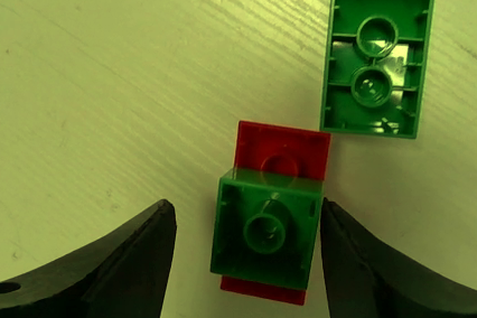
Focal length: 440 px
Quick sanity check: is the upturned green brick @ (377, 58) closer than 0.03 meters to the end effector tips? No
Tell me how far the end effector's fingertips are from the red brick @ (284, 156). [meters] 0.024 meters
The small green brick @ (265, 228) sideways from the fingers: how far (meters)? Right: 0.006 meters
